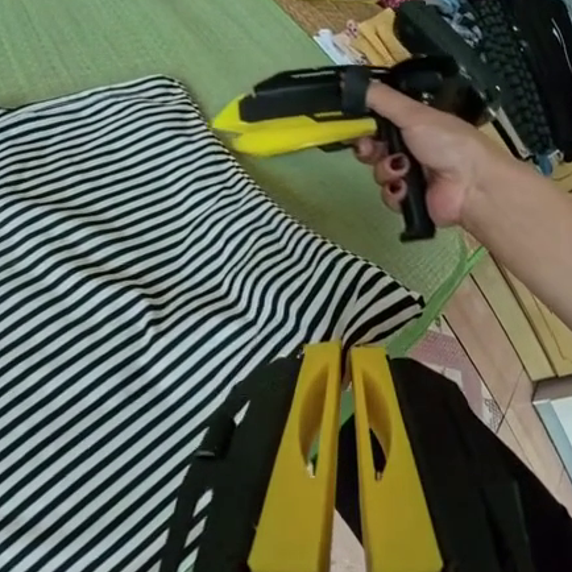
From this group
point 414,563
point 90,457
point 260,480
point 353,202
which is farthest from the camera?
point 353,202

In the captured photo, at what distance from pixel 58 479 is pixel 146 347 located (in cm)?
8.0

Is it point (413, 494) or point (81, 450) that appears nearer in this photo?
point (413, 494)

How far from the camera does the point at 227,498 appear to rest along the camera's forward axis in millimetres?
69

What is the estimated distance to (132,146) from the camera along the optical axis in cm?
25.0

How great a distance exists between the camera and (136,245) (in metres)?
0.218

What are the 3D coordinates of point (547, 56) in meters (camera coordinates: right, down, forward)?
(0.483, -0.492, 0.557)

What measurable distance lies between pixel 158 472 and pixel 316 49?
52.7 cm

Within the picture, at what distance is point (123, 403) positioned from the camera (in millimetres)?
171

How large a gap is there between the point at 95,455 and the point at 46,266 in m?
0.102

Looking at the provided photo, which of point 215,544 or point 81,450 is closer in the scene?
point 215,544

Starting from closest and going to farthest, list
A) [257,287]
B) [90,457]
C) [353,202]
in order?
1. [90,457]
2. [257,287]
3. [353,202]

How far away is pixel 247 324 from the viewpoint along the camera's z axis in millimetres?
213

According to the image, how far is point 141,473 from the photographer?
15.7cm

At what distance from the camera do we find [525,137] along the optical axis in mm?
629

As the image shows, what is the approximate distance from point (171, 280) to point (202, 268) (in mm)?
21

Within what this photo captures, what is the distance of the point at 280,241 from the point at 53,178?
153 mm

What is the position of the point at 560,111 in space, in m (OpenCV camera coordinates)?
(0.518, -0.380, 0.578)

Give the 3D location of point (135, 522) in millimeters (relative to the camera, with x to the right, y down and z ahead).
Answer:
(-76, 106, 146)

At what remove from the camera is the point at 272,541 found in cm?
6.0

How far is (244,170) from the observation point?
28.4cm

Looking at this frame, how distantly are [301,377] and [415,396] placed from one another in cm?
3.3

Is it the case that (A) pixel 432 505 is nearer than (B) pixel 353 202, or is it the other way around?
(A) pixel 432 505
